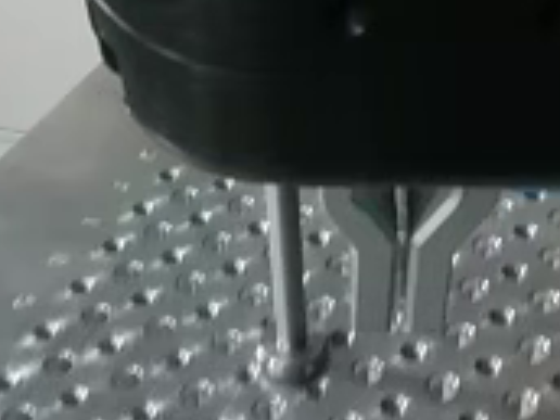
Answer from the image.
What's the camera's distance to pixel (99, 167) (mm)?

346 mm

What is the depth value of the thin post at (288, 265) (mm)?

243 mm

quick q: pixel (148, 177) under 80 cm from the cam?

yes

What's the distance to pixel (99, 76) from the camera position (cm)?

40.0 cm

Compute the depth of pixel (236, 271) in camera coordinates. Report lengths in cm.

29.9 cm

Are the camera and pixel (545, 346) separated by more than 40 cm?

no

